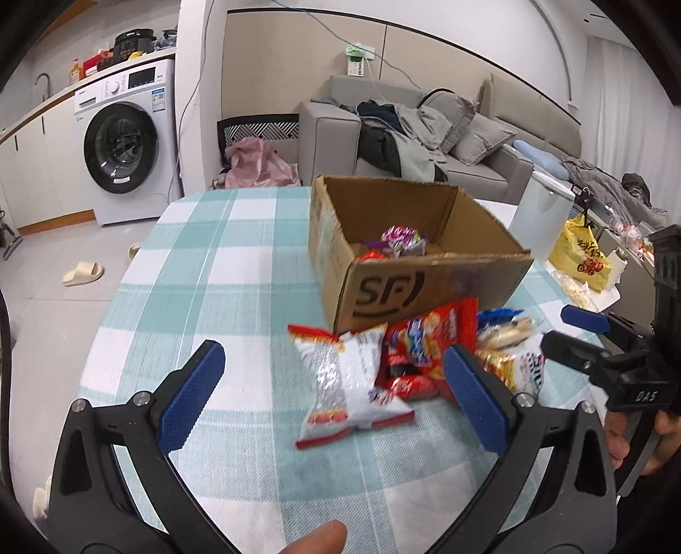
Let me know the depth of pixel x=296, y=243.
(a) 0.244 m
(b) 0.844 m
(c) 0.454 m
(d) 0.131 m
c
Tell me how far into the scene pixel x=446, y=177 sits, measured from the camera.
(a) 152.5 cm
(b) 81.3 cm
a
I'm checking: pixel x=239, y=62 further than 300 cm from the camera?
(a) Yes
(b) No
b
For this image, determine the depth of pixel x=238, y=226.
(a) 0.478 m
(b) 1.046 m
a
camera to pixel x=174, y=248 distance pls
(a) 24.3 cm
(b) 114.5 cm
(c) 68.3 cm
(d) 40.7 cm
d
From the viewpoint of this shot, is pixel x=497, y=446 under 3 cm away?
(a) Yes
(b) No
b
